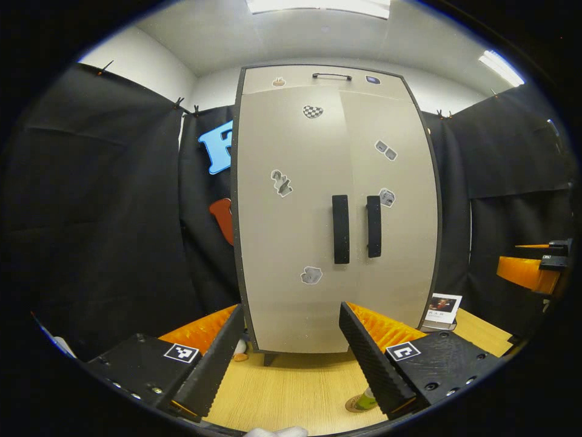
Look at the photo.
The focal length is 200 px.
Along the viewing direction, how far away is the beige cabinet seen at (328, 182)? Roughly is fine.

0.37 m.

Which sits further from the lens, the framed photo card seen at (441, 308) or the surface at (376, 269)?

The framed photo card seen at (441, 308).

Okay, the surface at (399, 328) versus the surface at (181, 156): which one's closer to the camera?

The surface at (399, 328).

